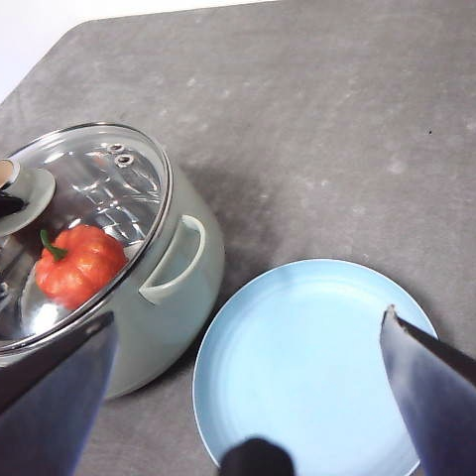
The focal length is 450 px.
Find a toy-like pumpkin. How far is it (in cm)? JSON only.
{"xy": [78, 266], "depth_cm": 38.4}
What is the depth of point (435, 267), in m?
0.394
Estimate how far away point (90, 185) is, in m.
0.467
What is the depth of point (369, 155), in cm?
49.1
